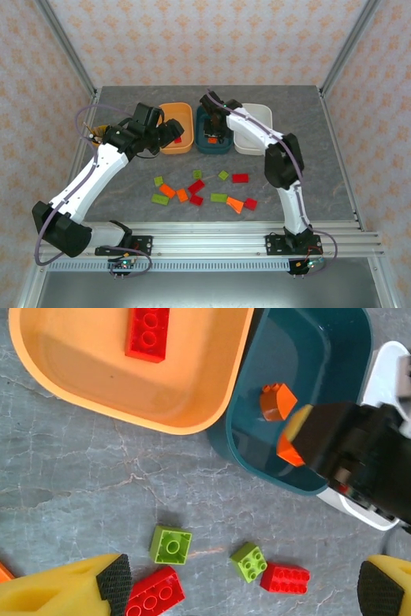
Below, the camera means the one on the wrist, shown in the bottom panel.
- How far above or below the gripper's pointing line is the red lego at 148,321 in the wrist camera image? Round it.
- 0.06 m up
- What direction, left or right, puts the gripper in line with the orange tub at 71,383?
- Left
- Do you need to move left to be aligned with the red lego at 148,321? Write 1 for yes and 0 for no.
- 1
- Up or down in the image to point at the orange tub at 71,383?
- Up
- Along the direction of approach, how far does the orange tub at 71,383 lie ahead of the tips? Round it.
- 0.19 m
